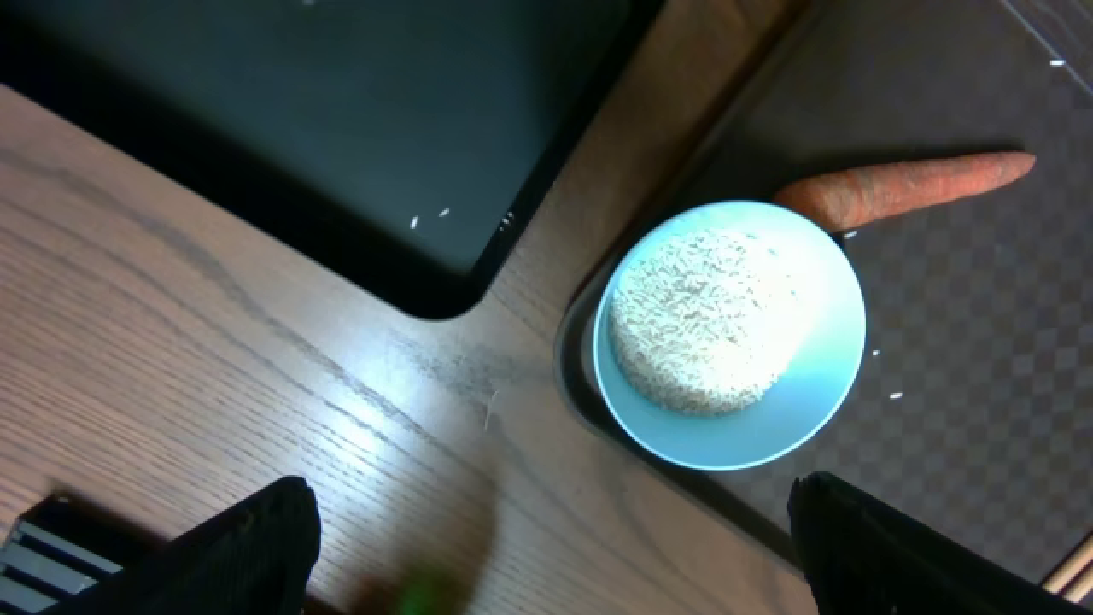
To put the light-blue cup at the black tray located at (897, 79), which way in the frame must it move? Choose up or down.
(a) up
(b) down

a

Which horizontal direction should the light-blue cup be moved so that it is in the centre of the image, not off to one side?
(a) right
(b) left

b

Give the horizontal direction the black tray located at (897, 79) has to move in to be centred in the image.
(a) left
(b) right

a

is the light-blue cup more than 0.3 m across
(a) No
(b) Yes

a

